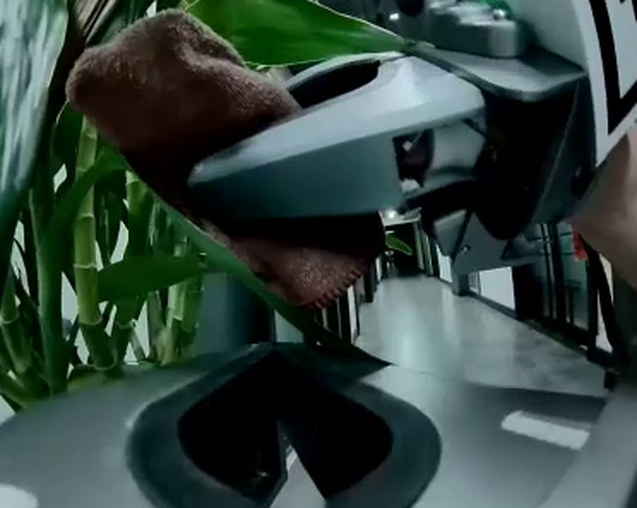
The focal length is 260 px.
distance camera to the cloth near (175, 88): 7.7 cm
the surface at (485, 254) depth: 13.8 cm
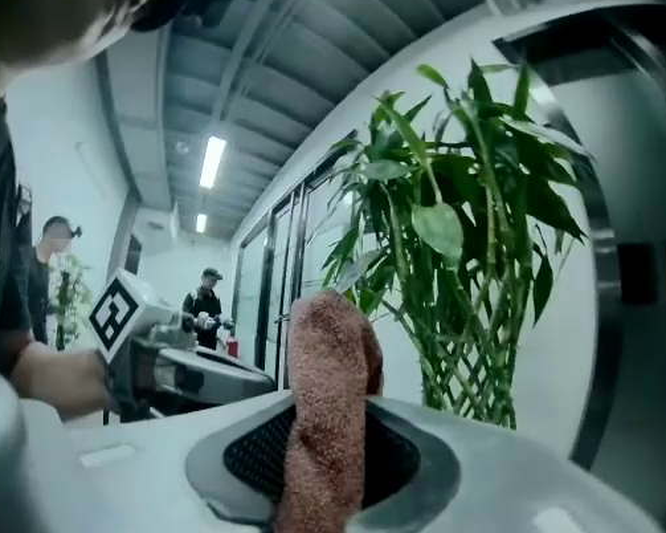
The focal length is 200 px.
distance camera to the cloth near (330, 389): 6.8 cm
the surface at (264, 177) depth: 312.8 cm
